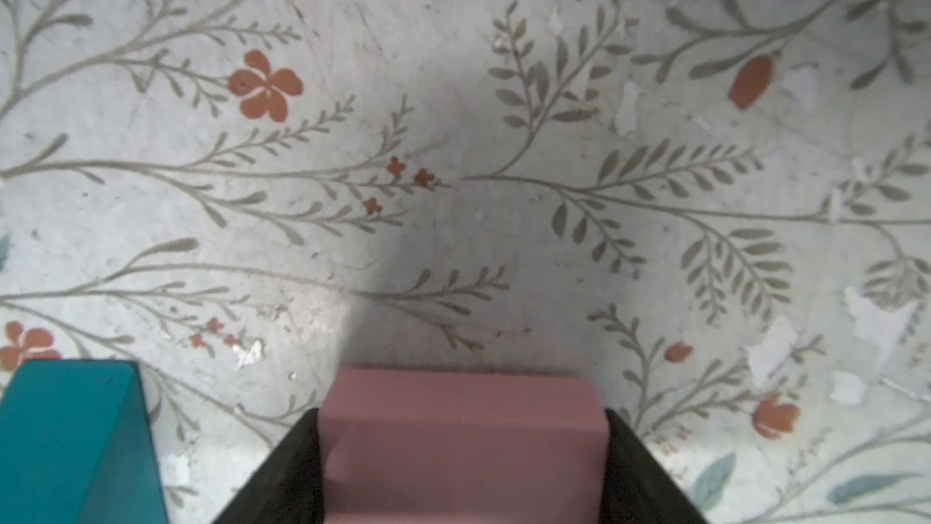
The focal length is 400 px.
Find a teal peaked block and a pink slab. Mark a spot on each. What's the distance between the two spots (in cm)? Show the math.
Teal peaked block: at (57, 496), depth ≈ 8.6 cm
Pink slab: at (461, 454), depth ≈ 8.2 cm
Difference in the image plane ≈ 8.8 cm
Depth difference = 8.6 - 8.2 = 0.4 cm
Straight-line distance = sqrt(difference in the image plane^2 + depth difference^2) = sqrt(8.8^2 + 0.4^2) = 8.8 cm
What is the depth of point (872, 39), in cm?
8.2
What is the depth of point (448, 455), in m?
0.08
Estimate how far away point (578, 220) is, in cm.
9.1
